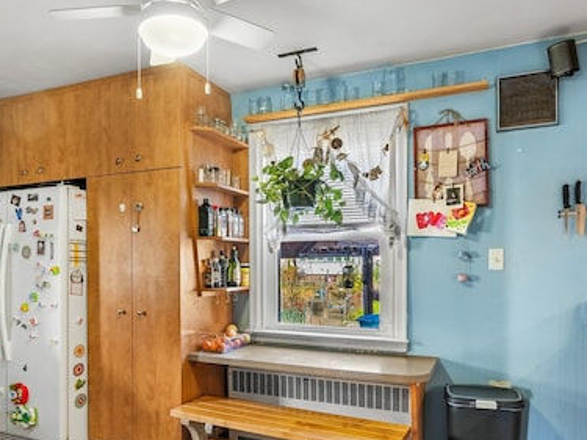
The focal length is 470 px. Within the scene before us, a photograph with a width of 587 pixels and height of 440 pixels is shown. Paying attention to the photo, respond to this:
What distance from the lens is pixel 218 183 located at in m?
3.11

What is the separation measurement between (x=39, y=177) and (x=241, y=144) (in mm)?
1488

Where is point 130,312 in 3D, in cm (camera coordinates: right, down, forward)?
(-108, 61, 304)

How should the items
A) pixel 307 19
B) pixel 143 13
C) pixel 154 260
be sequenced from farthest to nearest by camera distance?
pixel 154 260 > pixel 307 19 > pixel 143 13

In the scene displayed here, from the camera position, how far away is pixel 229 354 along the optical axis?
2.94 meters

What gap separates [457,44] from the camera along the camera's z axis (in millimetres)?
2835

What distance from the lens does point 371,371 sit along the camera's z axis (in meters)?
2.53

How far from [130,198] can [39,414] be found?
1564mm

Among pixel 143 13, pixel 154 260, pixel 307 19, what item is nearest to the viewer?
pixel 143 13

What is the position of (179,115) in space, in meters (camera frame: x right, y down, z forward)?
(-0.72, -0.65, 2.99)

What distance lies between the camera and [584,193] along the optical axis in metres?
2.66

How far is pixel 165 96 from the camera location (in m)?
3.03

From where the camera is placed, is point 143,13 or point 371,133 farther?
point 371,133

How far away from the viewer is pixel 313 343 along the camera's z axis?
317cm

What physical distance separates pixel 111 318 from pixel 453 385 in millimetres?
2203

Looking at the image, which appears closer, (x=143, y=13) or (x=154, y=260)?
(x=143, y=13)

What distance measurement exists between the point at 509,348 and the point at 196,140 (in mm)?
2305

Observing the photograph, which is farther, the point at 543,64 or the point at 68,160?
the point at 68,160

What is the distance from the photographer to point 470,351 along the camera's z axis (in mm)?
2812

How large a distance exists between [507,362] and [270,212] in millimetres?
1796

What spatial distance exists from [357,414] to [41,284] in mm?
2236

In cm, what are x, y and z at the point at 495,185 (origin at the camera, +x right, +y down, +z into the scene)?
(119, -19, 284)

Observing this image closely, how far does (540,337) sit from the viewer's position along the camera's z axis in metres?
2.68
